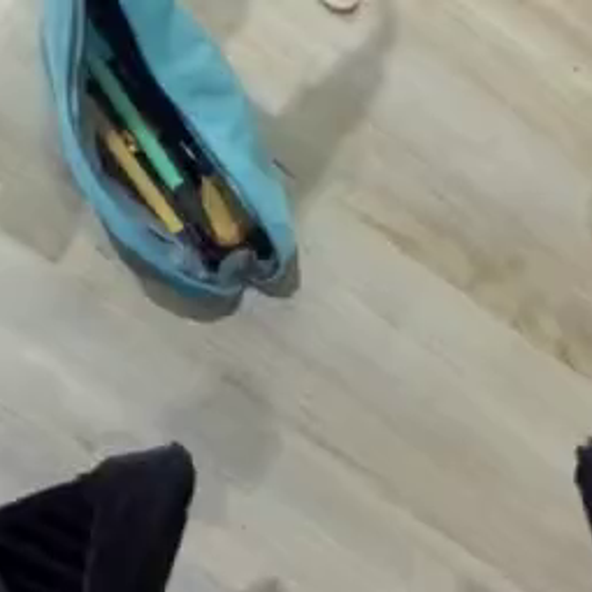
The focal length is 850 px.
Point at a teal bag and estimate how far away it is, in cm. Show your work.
Location: (140, 33)
Endpoints: (75, 177), (252, 108)
Span in pixels = √((252 − 75)² + (177 − 108)²) = 190 px
Physical span ≈ 10.2 cm
Distance = focal length × physical span ÷ span in pixels = 850 × 10.2 ÷ 190 = 45.6 cm
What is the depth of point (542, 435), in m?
0.527
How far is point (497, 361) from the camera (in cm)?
53.3
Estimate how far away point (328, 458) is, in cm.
50.0
